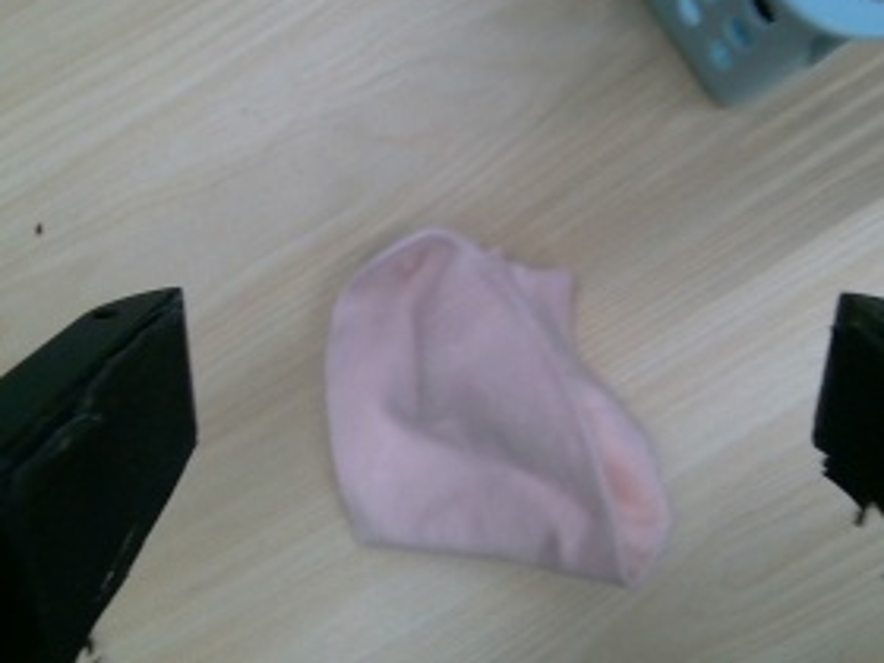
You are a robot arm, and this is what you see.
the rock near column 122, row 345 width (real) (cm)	No rock in this image.
